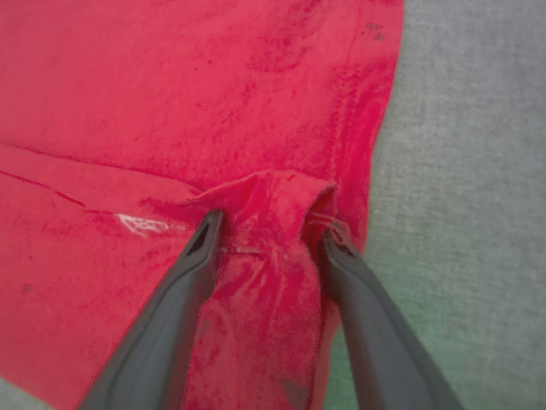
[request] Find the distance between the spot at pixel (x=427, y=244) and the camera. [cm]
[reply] The estimated depth of the spot at pixel (x=427, y=244) from the camera is 9.6 centimeters.
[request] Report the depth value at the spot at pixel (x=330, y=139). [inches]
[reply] The estimated depth of the spot at pixel (x=330, y=139) from the camera is 4.2 inches.
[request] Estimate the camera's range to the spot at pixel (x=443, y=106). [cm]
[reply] From the lens, the spot at pixel (x=443, y=106) is about 10.8 centimeters away.
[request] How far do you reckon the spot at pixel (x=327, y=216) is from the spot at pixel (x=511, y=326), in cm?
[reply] Going straight from the spot at pixel (x=327, y=216) to the spot at pixel (x=511, y=326) covers 6.9 centimeters.
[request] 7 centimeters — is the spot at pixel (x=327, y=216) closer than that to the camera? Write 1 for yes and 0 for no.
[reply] 0
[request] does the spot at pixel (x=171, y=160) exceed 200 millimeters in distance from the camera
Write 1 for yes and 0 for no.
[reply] 0
